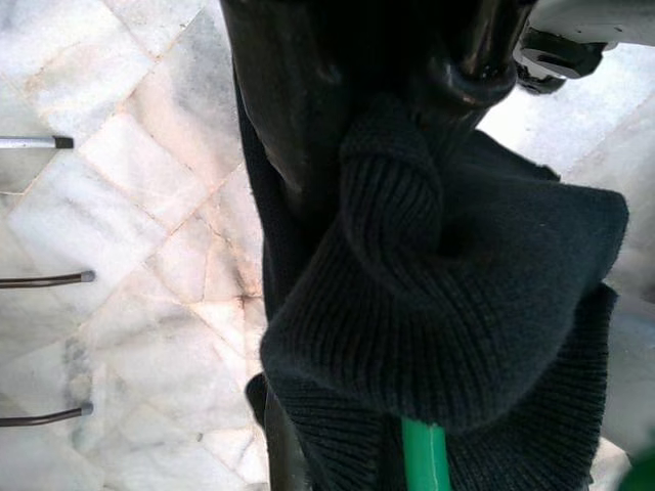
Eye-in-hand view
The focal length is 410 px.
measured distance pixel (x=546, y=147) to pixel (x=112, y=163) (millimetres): 846
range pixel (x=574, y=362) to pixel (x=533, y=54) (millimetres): 375
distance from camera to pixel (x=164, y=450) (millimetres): 1109
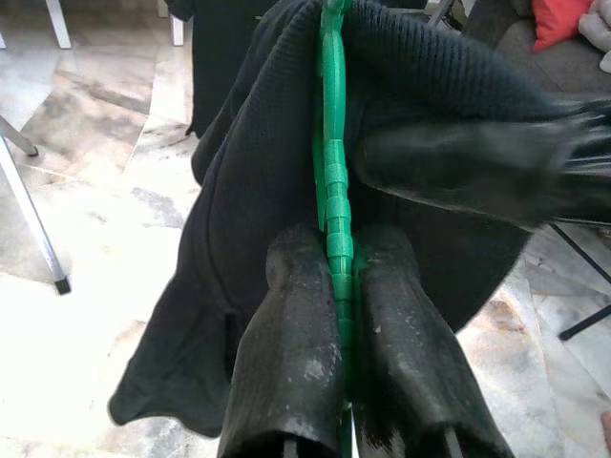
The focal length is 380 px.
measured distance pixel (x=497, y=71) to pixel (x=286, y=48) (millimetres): 55
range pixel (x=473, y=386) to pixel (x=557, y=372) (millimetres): 1105
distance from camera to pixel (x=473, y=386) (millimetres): 61
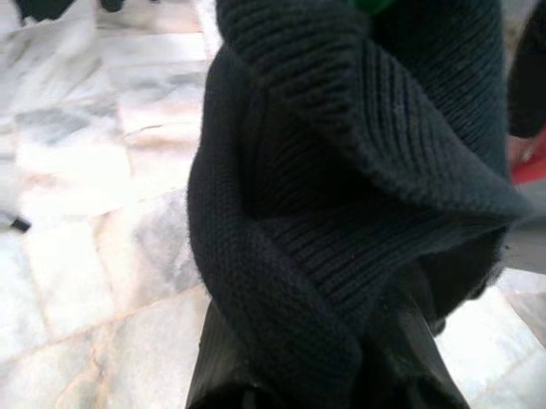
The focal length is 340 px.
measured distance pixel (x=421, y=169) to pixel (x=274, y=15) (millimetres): 40
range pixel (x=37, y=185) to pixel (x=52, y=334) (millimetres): 351
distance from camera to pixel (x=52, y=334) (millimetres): 702
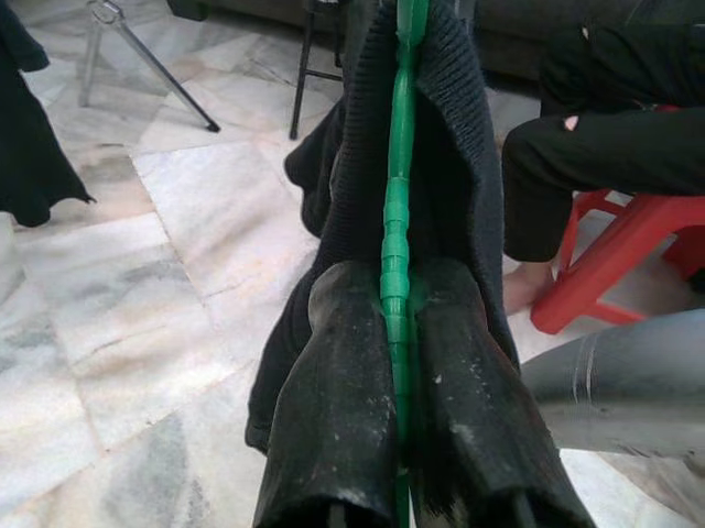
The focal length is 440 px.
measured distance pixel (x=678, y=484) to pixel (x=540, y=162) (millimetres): 675
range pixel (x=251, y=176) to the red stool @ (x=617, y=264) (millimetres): 854
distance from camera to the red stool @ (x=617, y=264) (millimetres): 812
